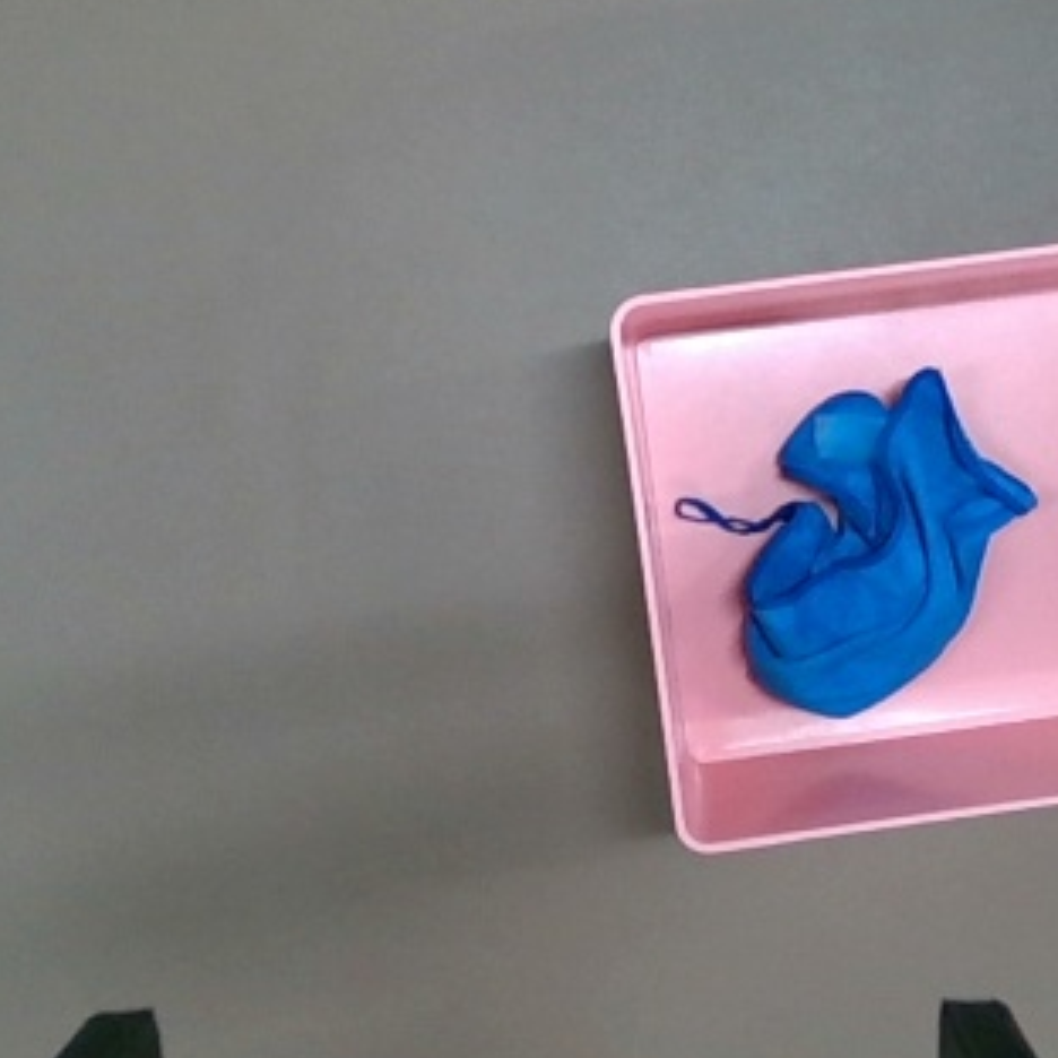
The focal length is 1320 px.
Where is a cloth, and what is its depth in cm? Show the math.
Position in the image: (869, 564)
Endpoints: (744, 627), (989, 457)
Apparent size = √((989 - 744)² + (627 - 457)²) = 298 px
Real size ≈ 14.5 cm
Distance from the camera = focal length × real size / apparent size = 1320 × 14.5 / 298 = 64.2 cm
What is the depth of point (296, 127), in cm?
62.9
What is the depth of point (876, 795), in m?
0.615
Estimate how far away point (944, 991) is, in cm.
69.5
